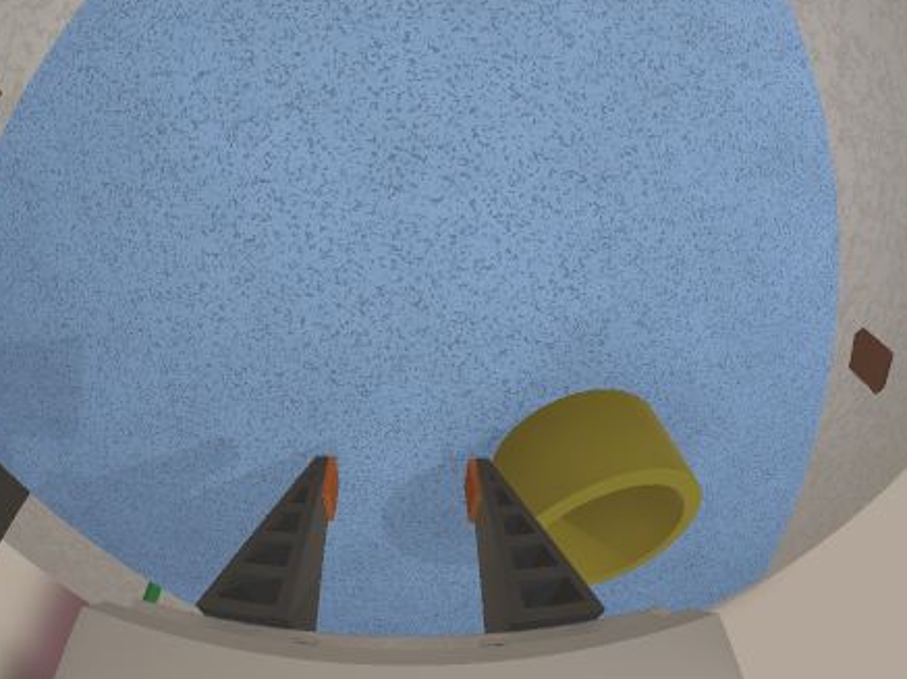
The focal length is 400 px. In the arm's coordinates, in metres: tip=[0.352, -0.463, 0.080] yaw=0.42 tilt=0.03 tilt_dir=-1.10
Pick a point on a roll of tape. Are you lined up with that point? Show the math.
Roll of tape: at (594, 462)
Spot straight below the gripper: (402, 382)
Offset right in the picture ≈ 0.071 m
Offset up in the picture ≈ -0.006 m
Picture right, in the arm's axes = (cos(yaw), sin(yaw)) = (cos(0.42), sin(0.42)) = (0.913, 0.408)
Picture up, in the arm's axes = (-sin(yaw), cos(yaw)) = (-0.408, 0.913)
Move = offset right * picture right + offset up * picture up = 0.071 * (0.913, 0.408) + (-0.006) * (-0.408, 0.913) = (0.067, 0.023) m
Target = tip + move = (0.352, -0.463) + (0.067, 0.023) = (0.419, -0.440) m
Length of the move = sqrt(0.067^2 + 0.023^2) = 0.071 m
Lined up (within 0.02 m)? 0.071 >= 0.02, so no
